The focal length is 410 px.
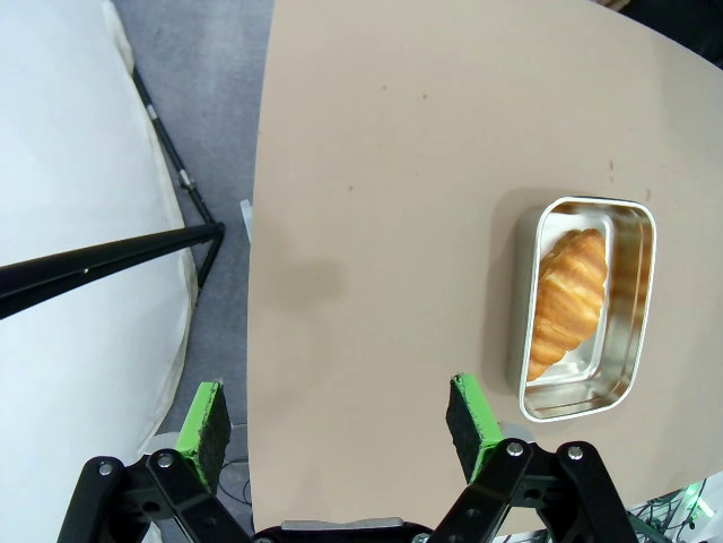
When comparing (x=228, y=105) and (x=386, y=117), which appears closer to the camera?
(x=386, y=117)

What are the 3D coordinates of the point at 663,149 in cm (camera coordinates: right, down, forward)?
(32.1, -13.5, 32.3)

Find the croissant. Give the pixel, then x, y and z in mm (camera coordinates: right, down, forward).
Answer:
(564, 299), at (172, 15, 303)

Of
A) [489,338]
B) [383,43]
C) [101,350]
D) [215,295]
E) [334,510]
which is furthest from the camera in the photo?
[215,295]

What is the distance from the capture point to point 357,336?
34.2 centimetres

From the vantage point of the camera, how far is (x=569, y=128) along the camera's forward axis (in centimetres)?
31.5

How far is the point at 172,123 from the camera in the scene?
1.126 meters

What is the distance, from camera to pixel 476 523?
0.072 metres

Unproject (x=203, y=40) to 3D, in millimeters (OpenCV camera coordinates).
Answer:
(-467, -751, 1075)

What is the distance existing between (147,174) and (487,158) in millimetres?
1022

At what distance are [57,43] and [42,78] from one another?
0.525ft

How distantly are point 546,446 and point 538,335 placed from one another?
0.153 meters

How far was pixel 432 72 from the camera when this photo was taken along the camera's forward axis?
0.991ft

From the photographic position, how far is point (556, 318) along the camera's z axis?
30.7 cm

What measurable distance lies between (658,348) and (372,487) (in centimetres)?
34.7

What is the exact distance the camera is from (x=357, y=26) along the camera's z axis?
29.1cm

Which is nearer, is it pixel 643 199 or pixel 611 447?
pixel 643 199

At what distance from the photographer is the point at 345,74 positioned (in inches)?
11.78
